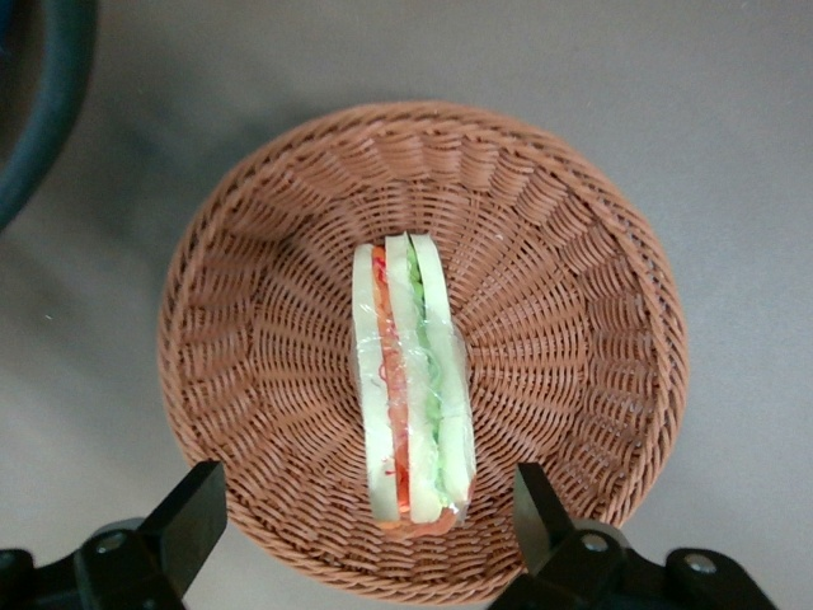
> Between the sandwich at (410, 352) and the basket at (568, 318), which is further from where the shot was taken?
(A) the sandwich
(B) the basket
(B)
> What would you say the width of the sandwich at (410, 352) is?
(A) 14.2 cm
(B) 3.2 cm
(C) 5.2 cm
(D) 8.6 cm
(C)
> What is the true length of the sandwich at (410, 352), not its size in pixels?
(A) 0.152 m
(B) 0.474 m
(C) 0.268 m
(A)
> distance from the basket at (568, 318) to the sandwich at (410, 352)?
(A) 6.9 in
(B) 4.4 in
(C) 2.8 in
(B)
